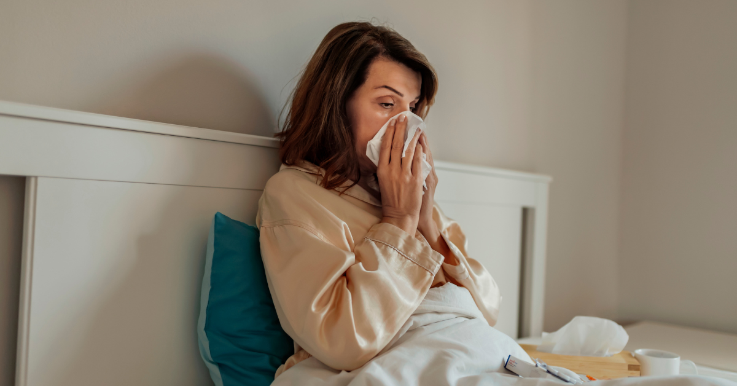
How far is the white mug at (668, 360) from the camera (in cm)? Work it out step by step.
Opposite edges: (632, 353), (697, 373)
Physical size ≈ 15.3 cm
Apparent size = √((697 − 632)² + (373 − 353)²) = 68 px
Focal length ≈ 490 px
Distance from the camera = focal length × physical size ÷ apparent size = 490 × 15.3 ÷ 68 = 110.2 cm
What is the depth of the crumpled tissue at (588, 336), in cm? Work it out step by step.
Opposite edges: (542, 333), (628, 338)
Physical size ≈ 23.3 cm
Apparent size = √((628 − 542)² + (338 − 333)²) = 86 px
Distance from the camera = focal length × physical size ÷ apparent size = 490 × 23.3 ÷ 86 = 132.8 cm
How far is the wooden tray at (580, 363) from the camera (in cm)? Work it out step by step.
Opposite edges: (528, 354), (639, 362)
Physical size ≈ 26.3 cm
Apparent size = √((639 − 528)² + (362 − 354)²) = 111 px
Distance from the camera = focal length × physical size ÷ apparent size = 490 × 26.3 ÷ 111 = 116.1 cm
